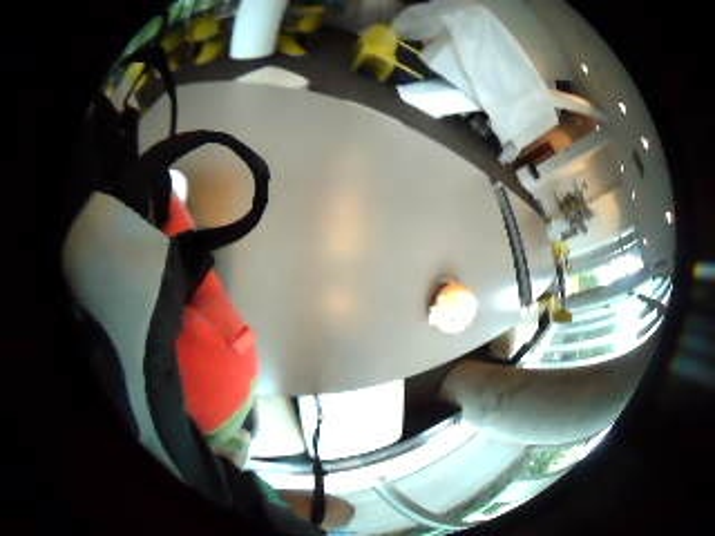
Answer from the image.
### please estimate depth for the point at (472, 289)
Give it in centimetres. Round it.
39

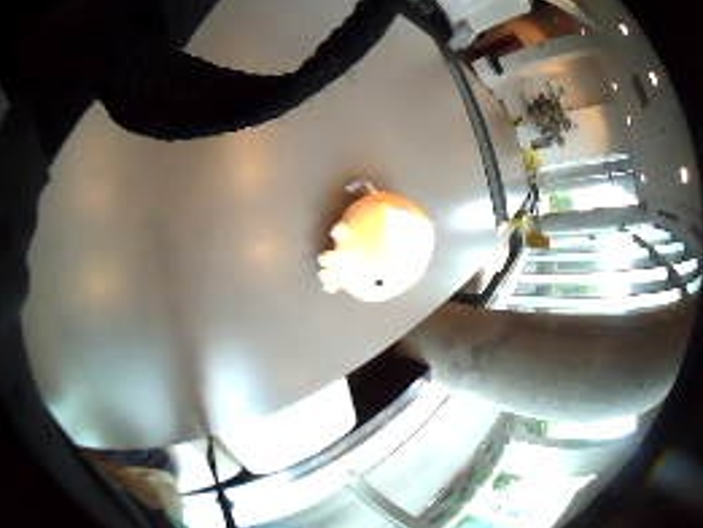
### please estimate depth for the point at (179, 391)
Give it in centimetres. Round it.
13

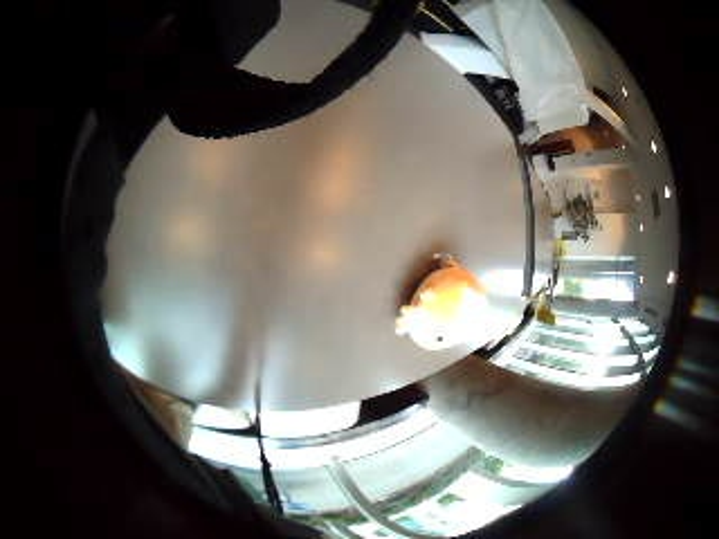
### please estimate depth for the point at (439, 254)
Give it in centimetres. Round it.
20

